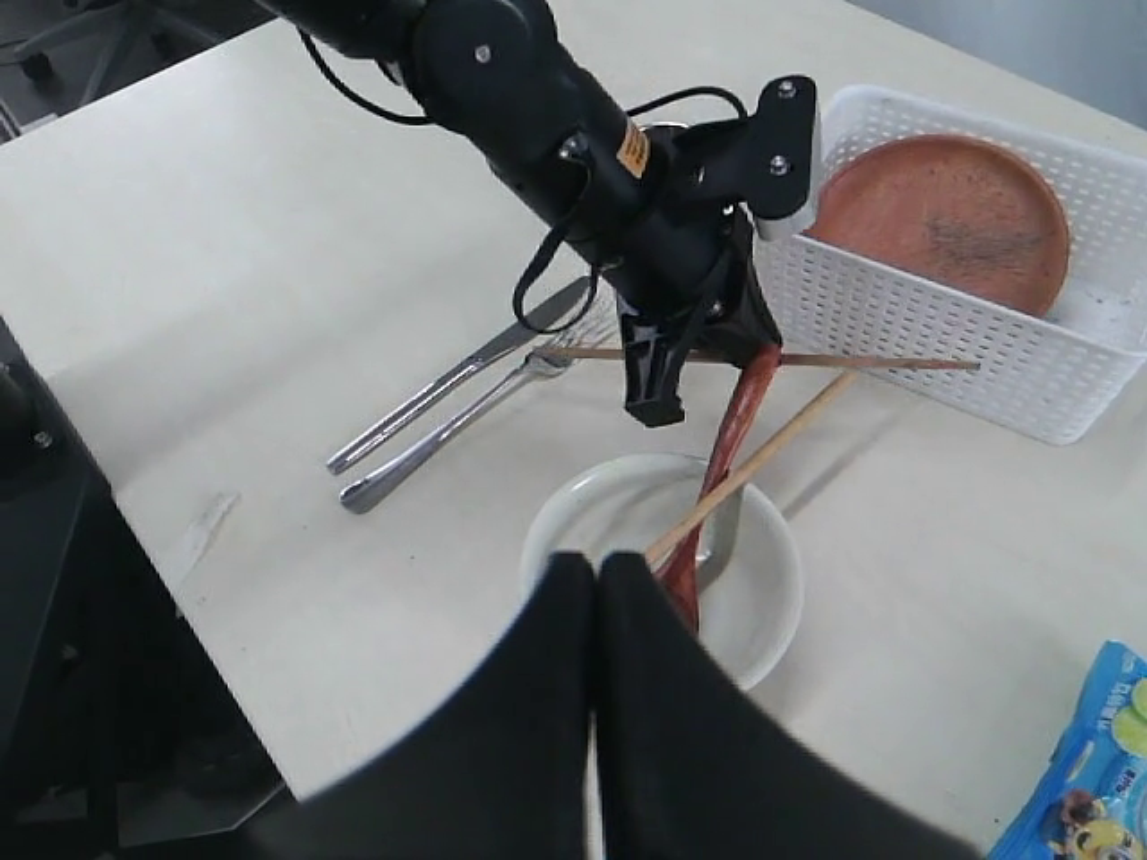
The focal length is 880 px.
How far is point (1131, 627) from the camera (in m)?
0.423
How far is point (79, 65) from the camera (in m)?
2.245
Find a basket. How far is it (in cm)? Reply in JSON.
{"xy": [1052, 371], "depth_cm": 44.3}
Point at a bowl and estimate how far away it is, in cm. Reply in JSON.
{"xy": [619, 506], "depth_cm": 45.4}
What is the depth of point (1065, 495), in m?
0.468
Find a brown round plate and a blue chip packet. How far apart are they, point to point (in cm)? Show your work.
Brown round plate: pixel (950, 210), depth ~ 53.6 cm
Blue chip packet: pixel (1085, 814), depth ~ 35.3 cm
Difference across the image ~ 27.9 cm
Depth difference = 53.6 - 35.3 = 18.3 cm
Distance = sqrt(difference across the image**2 + depth difference**2) = sqrt(27.9**2 + 18.3**2) = 33.4 cm
